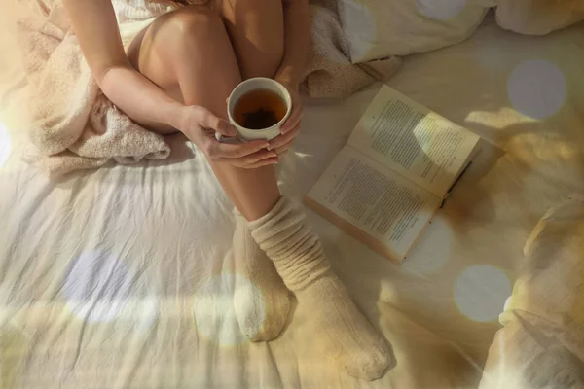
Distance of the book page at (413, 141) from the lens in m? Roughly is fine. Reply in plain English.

That's 1.4 meters.

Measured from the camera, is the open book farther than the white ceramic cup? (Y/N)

Y

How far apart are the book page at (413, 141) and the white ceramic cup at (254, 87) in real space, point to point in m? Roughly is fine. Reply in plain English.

About 0.4 meters apart.

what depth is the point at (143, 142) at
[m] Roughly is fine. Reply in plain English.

Close to 1.3 meters.

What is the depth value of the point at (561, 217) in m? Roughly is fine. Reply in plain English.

Maybe 1.3 meters.

